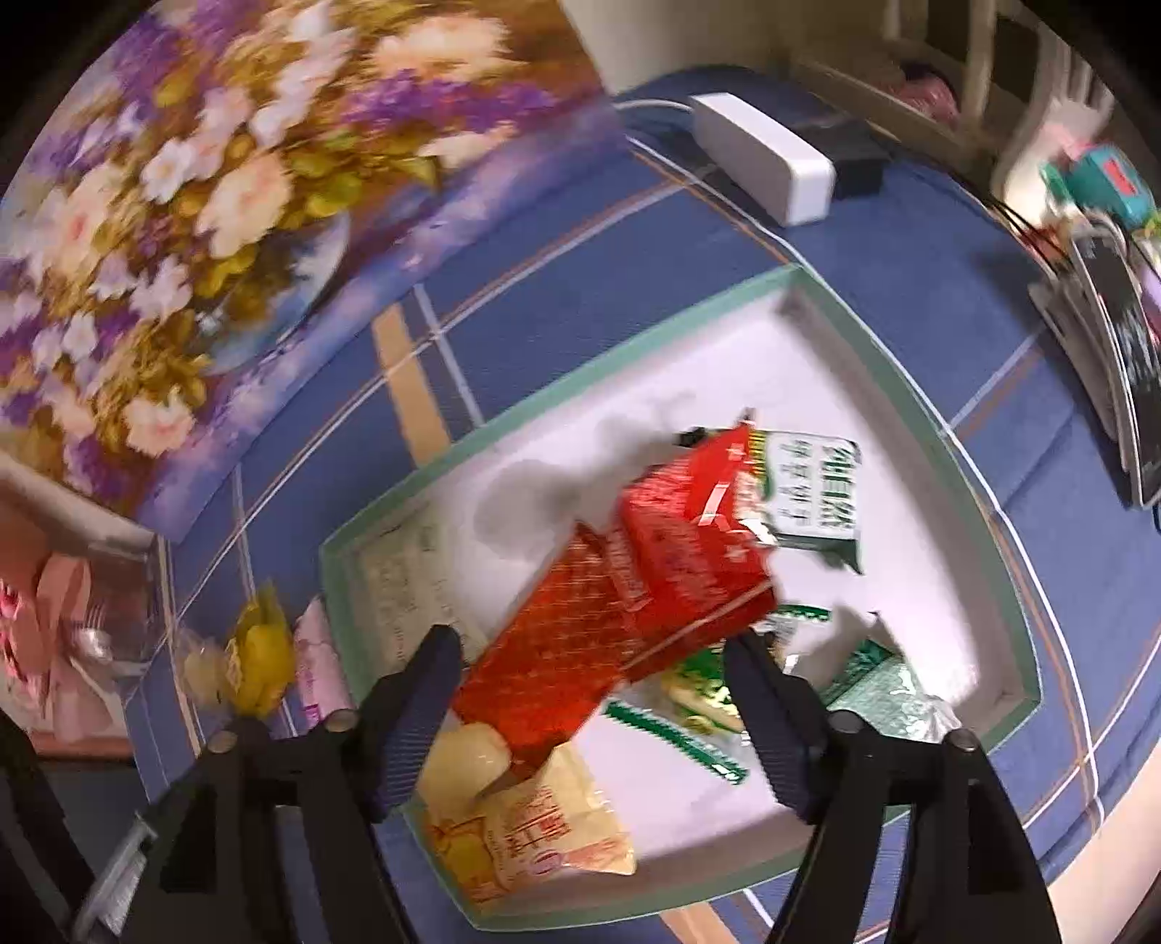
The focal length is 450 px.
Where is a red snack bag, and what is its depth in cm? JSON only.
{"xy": [691, 578], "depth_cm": 12.2}
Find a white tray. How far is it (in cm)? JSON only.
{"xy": [776, 346], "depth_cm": 19.5}
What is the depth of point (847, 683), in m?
0.137
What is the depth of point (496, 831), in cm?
15.4
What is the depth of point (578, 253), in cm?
24.5
